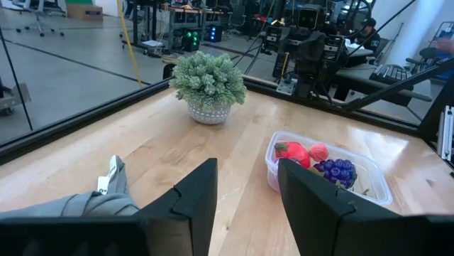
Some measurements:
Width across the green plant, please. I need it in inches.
I'd put it at 5.2 inches.
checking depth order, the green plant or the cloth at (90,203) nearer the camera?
The cloth, I think.
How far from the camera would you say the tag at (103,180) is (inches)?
The depth is 11.8 inches.
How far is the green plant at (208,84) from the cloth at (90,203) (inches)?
About 10.4 inches.
